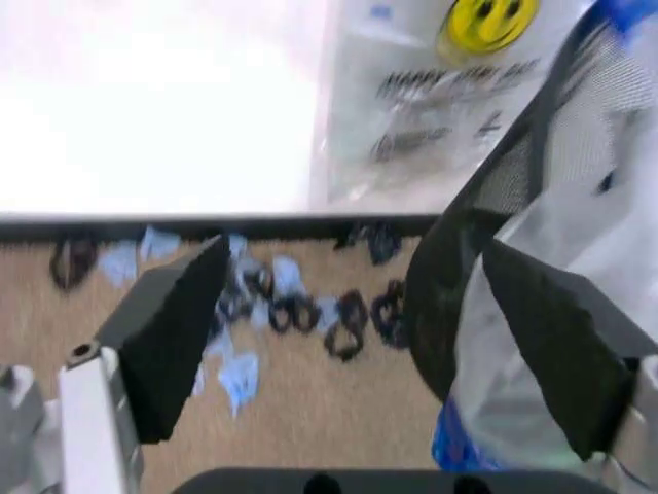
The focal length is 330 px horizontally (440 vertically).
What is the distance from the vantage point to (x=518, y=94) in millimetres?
446

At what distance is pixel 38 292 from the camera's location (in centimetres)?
48.1

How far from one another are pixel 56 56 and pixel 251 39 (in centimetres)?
19.6

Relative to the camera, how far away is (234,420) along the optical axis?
474 millimetres

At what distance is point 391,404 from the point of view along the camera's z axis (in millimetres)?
533

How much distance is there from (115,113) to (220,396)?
1.013 feet

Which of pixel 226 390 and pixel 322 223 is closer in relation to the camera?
pixel 226 390

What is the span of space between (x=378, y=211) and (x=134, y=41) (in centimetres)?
41.7

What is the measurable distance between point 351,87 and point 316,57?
6.1 centimetres

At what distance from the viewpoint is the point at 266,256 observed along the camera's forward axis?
0.584m

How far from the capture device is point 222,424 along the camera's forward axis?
469 millimetres

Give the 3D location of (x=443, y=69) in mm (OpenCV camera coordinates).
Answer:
(128, -149, 365)

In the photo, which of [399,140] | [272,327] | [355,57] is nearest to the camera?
[355,57]

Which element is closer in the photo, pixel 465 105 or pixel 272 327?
pixel 465 105

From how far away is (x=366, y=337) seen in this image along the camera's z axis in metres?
0.571

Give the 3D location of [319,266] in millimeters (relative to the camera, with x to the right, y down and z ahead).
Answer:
(-13, 21, 603)

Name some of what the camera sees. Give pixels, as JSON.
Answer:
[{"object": "bagged bin", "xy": [535, 174]}]

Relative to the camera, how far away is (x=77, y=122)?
1.275ft
